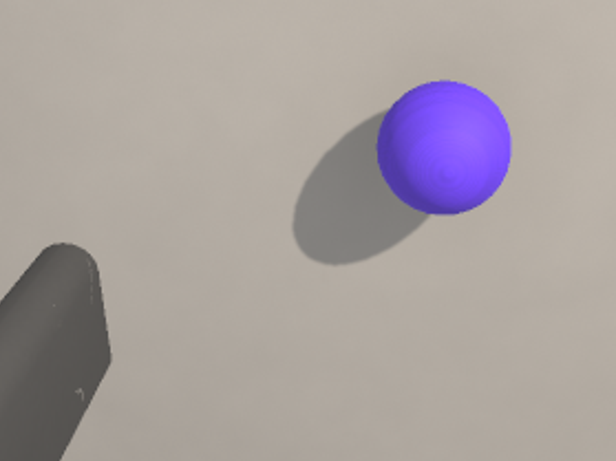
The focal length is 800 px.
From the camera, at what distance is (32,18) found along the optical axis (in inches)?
9.77

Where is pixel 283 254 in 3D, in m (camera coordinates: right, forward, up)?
(-0.008, 0.277, -0.008)

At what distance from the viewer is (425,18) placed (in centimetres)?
23.7

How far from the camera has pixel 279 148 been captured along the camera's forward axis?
0.260 meters

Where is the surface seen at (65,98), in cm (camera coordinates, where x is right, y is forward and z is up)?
(-7.5, 25.8, 4.2)

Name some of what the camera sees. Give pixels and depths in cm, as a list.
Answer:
- ball (444, 148): 21.4 cm

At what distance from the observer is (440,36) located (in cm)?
23.9

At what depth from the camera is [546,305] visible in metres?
0.277

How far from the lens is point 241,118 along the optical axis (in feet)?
0.840

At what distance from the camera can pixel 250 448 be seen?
31.6cm

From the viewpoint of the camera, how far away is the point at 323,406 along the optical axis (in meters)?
0.305
